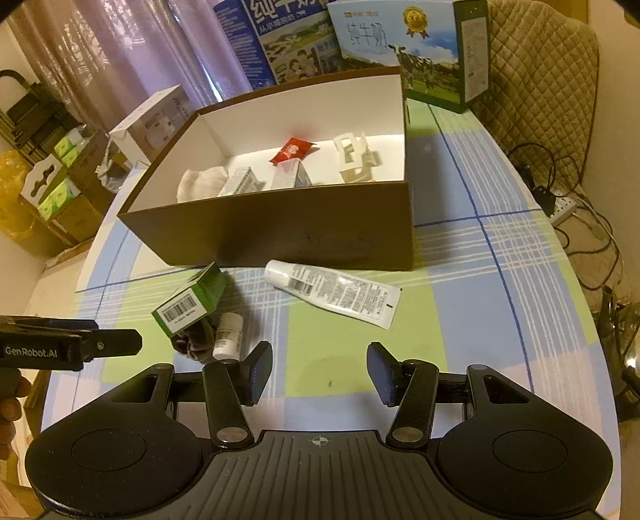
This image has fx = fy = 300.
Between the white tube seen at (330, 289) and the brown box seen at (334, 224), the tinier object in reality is the white tube.
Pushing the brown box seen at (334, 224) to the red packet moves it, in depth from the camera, farther
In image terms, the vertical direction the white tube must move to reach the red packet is up.
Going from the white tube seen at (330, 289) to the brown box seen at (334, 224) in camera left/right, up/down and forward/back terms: 0.2 centimetres to the right, 5.8 centimetres up and 4.3 centimetres back.
